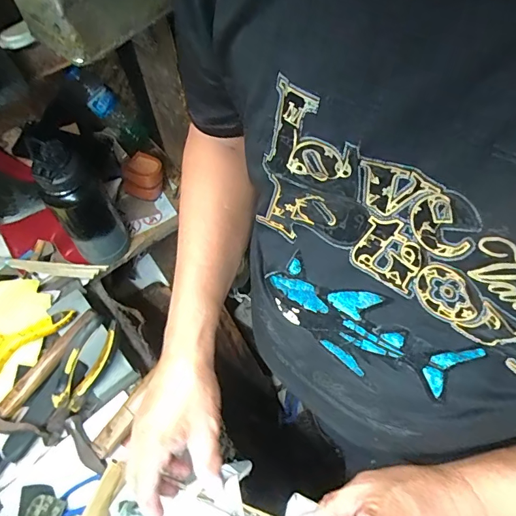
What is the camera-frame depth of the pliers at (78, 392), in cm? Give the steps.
Edges: (112, 324), (55, 444)
Actual span across the view ≈ 18.3 cm
Span in pixels = √((112 − 55)² + (444 − 324)²) = 133 px
Focal length ≈ 430 px
Distance = focal length × actual span / span in pixels = 430 × 18.3 / 133 = 59.2 cm
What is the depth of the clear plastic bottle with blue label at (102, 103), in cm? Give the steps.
Edges: (70, 66), (145, 149)
Actual span across the view ≈ 22.5 cm
Span in pixels = √((145 − 70)² + (149 − 66)²) = 112 px
Distance = focal length × actual span / span in pixels = 430 × 22.5 / 112 = 86.4 cm
